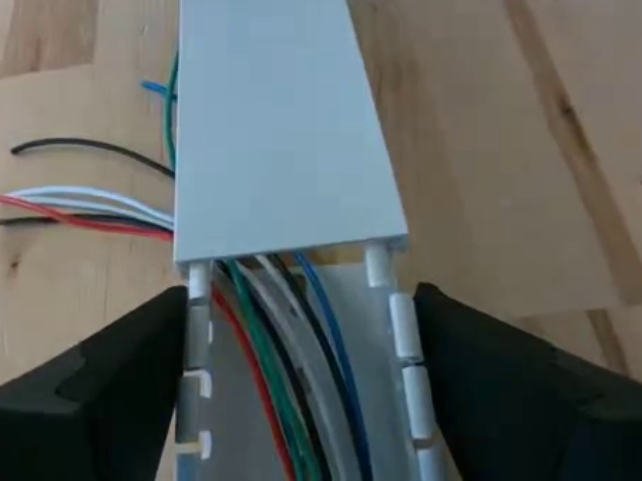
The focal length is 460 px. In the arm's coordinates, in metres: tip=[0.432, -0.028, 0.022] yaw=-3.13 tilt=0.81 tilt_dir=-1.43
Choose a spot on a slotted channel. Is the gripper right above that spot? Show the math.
Slotted channel: pixel (399, 342)
Going straight down, the gripper lands at: (298, 323)
Offset right in the picture ≈ 0.021 m
Offset up in the picture ≈ -0.011 m
Picture right, in the arm's axes = (cos(yaw), sin(yaw)) = (cos(-3.13), sin(-3.13)) = (-1.000, -0.012)
Picture up, in the arm's axes = (-sin(yaw), cos(yaw)) = (0.012, -1.000)
Move = offset right · picture right + offset up · picture up = 0.021 · (-1.000, -0.012) + (-0.011) · (0.012, -1.000) = (-0.021, 0.011) m
Target = tip + move = (0.432, -0.028) + (-0.021, 0.011) = (0.411, -0.017) m
Distance to move = √((-0.021)² + 0.011²) = 0.024 m
Lined up (within 0.02 m)? 0.024 ≥ 0.02, so no
